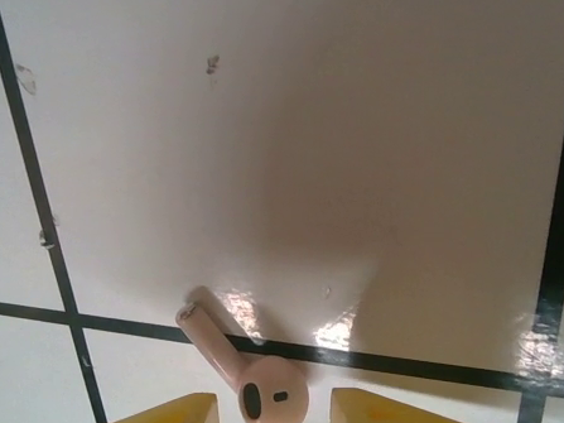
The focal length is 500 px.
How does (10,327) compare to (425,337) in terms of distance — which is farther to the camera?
(10,327)

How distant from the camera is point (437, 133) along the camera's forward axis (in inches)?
3.06

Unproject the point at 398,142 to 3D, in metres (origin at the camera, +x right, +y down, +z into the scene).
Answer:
(0.018, -0.011, 0.080)

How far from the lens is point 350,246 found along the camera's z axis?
89 millimetres

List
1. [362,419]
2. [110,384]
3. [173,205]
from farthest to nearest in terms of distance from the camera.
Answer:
[110,384]
[173,205]
[362,419]

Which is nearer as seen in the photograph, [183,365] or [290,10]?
[290,10]

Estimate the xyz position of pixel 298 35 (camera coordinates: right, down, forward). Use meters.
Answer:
(0.002, -0.027, 0.078)

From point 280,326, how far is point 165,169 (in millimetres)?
38

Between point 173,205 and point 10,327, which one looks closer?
point 173,205

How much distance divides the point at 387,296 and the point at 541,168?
3.3 cm

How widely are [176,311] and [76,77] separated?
5.1cm

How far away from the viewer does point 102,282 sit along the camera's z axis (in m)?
0.110

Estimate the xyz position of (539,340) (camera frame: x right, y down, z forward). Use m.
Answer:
(0.044, 0.022, 0.085)

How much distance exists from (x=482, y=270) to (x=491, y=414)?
1.20 inches

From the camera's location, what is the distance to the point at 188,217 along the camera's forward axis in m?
0.097

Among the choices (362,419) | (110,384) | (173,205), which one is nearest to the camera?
(362,419)

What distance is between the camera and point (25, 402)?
136 mm

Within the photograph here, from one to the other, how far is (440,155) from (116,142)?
59mm

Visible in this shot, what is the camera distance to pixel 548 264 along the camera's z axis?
8.0 centimetres

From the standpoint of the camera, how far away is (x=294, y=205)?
0.089m

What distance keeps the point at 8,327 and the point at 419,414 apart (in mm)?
105

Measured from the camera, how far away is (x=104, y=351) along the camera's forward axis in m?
0.118

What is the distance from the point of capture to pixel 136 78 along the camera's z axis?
0.089m
